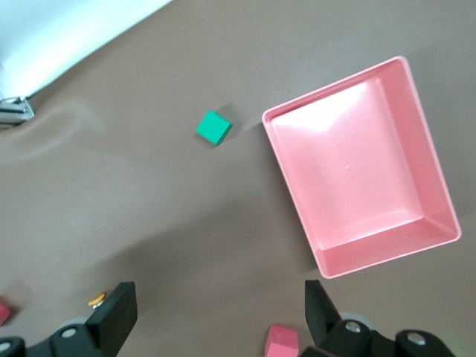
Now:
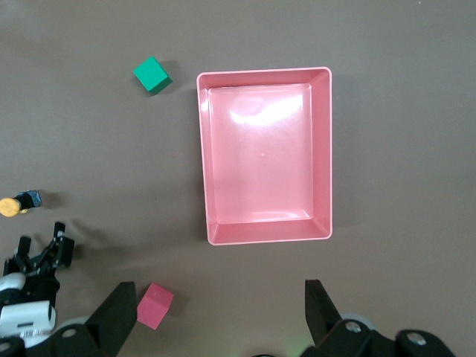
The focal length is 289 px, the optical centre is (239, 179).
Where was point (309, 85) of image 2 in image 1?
[377, 78]
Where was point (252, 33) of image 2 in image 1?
[298, 48]
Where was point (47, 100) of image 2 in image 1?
[128, 181]
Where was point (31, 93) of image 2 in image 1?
[113, 179]
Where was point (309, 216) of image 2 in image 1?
[420, 216]
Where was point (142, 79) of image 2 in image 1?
[206, 135]
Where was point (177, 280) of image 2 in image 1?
[296, 317]
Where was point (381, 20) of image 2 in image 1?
out of view
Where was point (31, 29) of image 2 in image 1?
[98, 124]
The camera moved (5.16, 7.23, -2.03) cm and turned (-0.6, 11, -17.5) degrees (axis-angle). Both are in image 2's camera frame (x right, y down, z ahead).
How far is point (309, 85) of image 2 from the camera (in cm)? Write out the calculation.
Match in image 1: (377, 78)
Lens distortion: small
With the camera's turn undone = (377, 78) rotated by (0.6, -11, 17.5) degrees = (337, 117)
Parallax in y = 117 - 85 = 32 px
Pixels from centre = 117 - 179 = -62 px
Depth = (focal length * move down - pixels from centre * move ahead) / parallax = (289 * 7.23 - (-62) * (-2.03)) / 32 = (2089.47 - 125.86) / 32 = 1963.61 / 32 = 61.4 cm
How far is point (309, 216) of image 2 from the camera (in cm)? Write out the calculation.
Match in image 1: (420, 216)
Lens distortion: small
With the camera's turn undone = (420, 216) rotated by (0.6, -11, 17.5) degrees = (334, 250)
Parallax in y = 250 - 216 = 34 px
Pixels from centre = 250 - 179 = 71 px
Depth = (focal length * move down - pixels from centre * move ahead) / parallax = (289 * 7.23 - 71 * (-2.03)) / 34 = (2089.47 - (-144.13)) / 34 = 2233.6 / 34 = 65.7 cm
